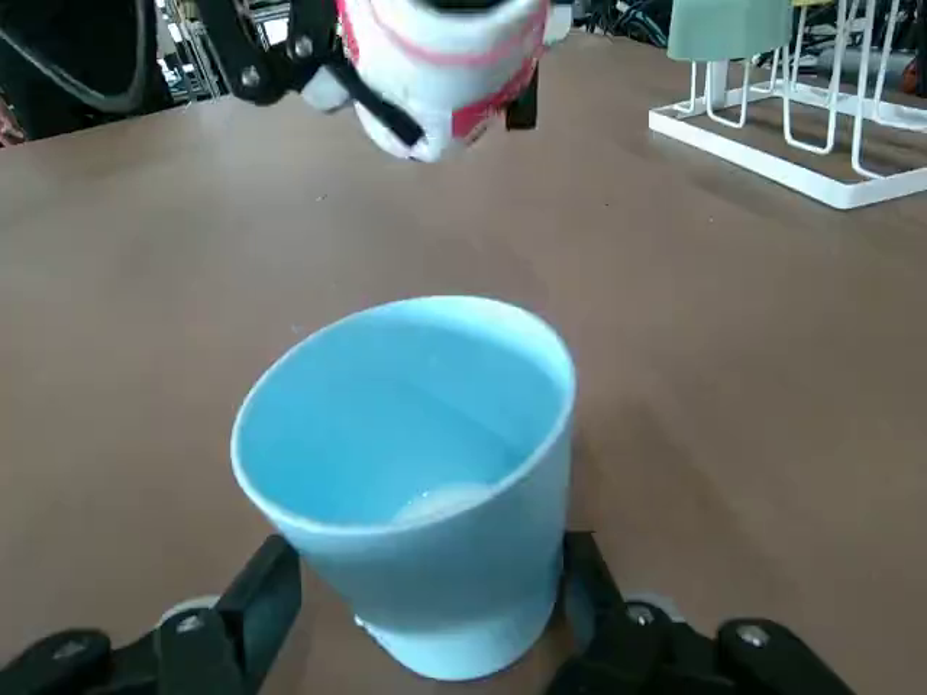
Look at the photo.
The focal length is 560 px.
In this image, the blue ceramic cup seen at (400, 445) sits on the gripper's left.
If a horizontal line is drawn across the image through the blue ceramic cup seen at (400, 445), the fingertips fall below it.
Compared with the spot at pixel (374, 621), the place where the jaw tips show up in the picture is higher.
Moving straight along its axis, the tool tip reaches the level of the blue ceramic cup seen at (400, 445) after 1.7 cm.
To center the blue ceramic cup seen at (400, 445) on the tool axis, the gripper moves 1.1 cm left and 2.4 cm up.
